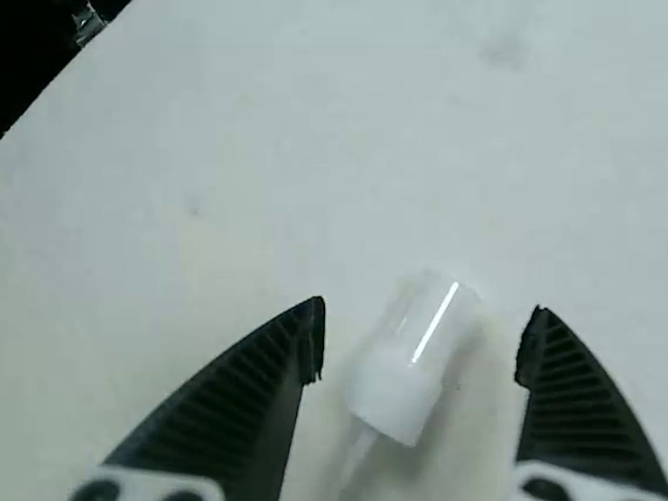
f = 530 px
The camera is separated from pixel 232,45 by 24.9 centimetres.
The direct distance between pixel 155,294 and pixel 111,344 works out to 2.7 centimetres.
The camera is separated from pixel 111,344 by 21.8 centimetres.
